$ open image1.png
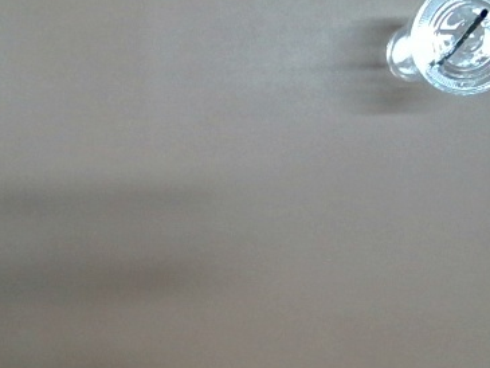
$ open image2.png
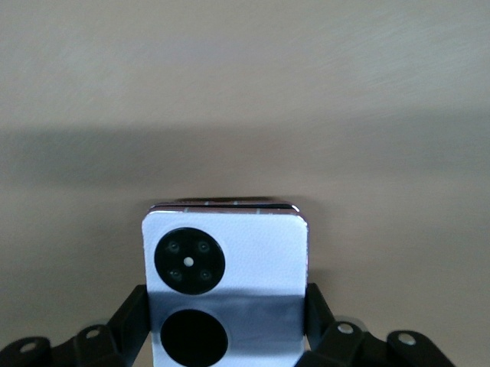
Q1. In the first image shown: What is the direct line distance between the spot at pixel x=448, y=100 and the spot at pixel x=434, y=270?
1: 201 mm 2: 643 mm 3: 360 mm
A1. 1

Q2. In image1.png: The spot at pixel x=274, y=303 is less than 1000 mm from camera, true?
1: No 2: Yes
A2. 2

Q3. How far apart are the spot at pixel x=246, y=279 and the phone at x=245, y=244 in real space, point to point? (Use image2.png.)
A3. 16 mm

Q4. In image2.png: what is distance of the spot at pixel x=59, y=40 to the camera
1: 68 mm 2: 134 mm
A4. 2

